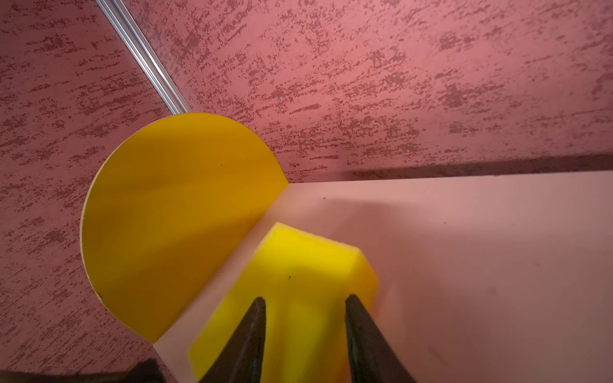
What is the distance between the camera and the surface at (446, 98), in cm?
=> 23.6 centimeters
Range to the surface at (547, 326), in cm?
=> 8.9 centimeters
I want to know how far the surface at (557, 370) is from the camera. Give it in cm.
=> 7.9 centimeters
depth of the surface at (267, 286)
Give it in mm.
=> 124 millimeters
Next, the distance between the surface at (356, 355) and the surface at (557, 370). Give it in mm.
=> 74 millimeters
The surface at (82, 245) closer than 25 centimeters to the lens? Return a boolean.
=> true
